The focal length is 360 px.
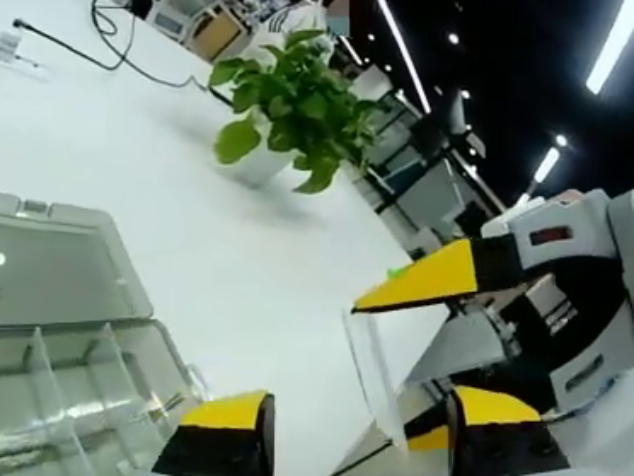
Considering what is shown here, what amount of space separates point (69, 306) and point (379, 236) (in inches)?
54.62

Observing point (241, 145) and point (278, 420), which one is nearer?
point (278, 420)

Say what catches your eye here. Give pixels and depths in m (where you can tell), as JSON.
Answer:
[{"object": "white counter", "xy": [251, 275], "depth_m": 0.504}, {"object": "grey-tinted clear plastic box", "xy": [43, 268]}, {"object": "green plant", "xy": [288, 110], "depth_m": 0.608}]

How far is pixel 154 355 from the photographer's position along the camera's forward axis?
247 millimetres

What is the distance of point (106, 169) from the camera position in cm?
37.9

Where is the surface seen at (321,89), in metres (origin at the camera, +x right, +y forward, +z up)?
(0.003, 0.620, 0.271)

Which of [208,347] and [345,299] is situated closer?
[208,347]

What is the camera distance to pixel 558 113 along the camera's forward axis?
3.30 m

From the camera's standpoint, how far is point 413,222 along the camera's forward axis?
19.171 feet

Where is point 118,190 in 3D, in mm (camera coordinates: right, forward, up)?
(-238, 380, 55)

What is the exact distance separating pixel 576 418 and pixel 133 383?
9.029 feet

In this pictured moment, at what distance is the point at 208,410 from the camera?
0.09m

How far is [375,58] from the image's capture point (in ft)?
18.02

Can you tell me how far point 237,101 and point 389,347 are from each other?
0.58 m

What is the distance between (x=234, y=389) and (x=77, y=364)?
161 millimetres

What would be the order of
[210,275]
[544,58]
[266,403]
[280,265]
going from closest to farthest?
[266,403], [210,275], [280,265], [544,58]

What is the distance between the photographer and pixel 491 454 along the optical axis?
65 millimetres

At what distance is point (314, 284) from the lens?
0.66m
